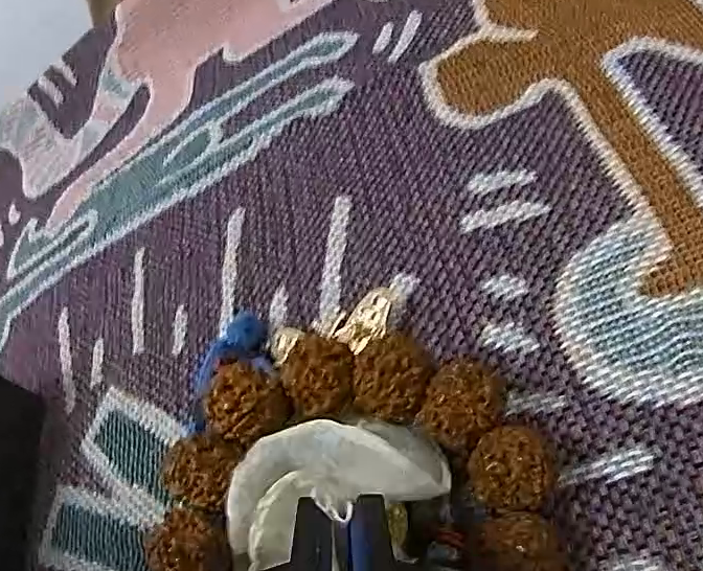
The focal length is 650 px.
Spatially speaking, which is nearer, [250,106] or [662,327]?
[662,327]

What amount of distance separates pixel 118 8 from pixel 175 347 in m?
0.258

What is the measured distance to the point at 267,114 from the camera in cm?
26.9

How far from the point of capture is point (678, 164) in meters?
0.159

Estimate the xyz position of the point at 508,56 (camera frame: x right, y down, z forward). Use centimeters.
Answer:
(5.5, -8.2, 21.4)

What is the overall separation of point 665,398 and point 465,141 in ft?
0.350

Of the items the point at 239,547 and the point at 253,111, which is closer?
the point at 239,547

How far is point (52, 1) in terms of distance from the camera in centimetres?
144.1

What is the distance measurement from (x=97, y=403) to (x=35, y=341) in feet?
0.236

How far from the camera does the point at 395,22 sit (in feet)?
0.859

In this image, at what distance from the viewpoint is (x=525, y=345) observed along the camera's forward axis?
0.502 ft

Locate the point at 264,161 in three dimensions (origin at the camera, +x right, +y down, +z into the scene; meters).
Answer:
(-0.034, -0.049, 0.247)

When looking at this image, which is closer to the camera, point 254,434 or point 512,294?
point 254,434

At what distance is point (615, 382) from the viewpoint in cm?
13.6

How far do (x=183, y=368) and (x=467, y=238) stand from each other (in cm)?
10.1

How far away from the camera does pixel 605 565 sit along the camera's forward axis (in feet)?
0.379

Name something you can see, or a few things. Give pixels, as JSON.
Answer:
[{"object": "brown bead bracelet", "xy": [376, 388]}]

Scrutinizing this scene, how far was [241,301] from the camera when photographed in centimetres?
21.2
